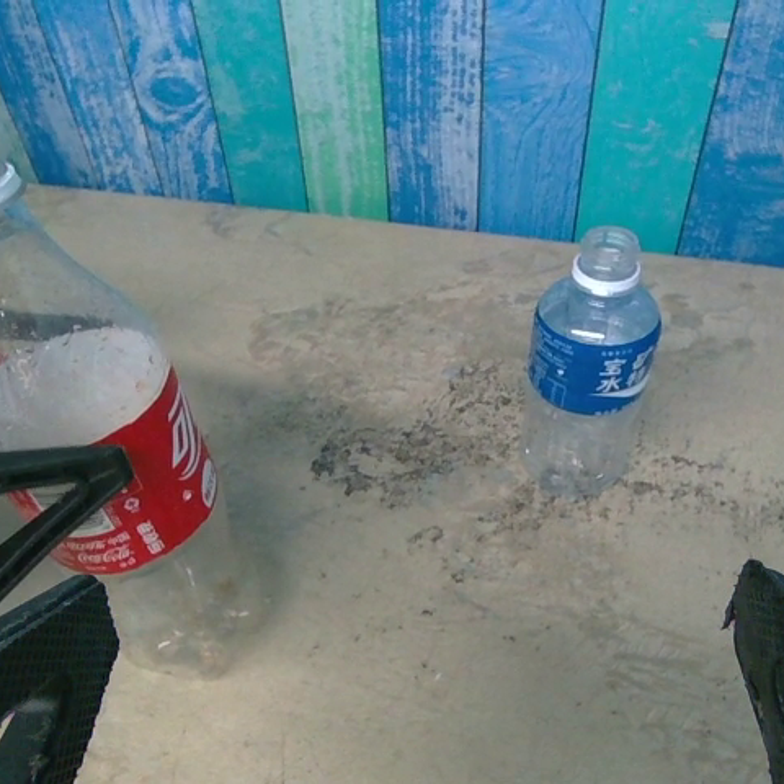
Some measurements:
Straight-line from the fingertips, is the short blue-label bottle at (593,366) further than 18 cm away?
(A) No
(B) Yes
(B)
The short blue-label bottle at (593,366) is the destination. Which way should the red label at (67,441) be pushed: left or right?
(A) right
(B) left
(A)
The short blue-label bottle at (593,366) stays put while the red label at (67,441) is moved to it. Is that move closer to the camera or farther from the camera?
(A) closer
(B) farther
(B)
